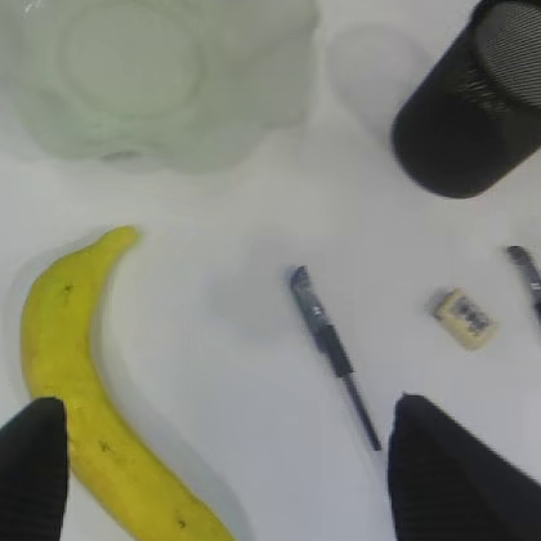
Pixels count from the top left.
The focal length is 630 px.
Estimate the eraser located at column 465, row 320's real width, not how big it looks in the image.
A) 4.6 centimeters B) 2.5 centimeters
B
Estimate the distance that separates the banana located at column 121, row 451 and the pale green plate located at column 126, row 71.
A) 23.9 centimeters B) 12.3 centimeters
A
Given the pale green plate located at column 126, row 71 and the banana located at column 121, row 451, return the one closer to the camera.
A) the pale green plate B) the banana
B
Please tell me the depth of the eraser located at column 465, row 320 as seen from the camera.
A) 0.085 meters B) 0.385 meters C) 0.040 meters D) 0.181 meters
B
